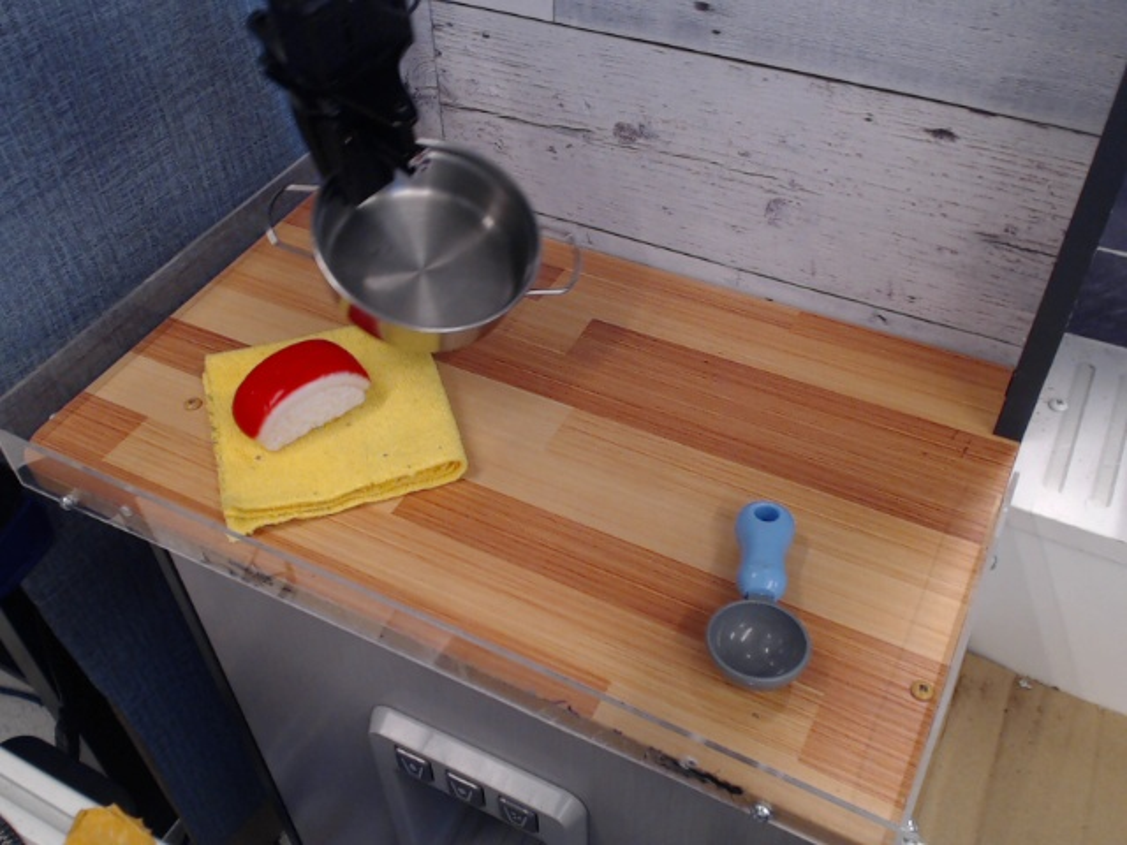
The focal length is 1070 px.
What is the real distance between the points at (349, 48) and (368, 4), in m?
0.018
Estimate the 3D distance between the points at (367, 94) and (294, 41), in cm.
3.3
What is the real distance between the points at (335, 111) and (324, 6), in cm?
5.5
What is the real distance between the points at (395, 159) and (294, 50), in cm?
5.6
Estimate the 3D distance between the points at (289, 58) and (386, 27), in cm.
4.1
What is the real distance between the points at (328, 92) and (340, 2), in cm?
3.6
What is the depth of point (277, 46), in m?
0.440
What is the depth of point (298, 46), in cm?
41.5
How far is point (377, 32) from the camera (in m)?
0.423
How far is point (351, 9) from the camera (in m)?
0.407
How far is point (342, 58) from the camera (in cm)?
41.8
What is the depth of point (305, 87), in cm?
42.8
